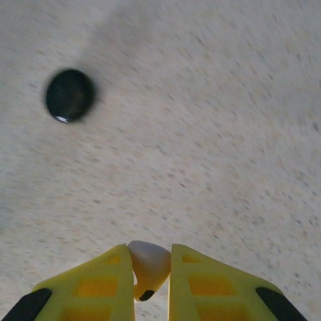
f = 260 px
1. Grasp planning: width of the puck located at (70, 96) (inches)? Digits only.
1.8
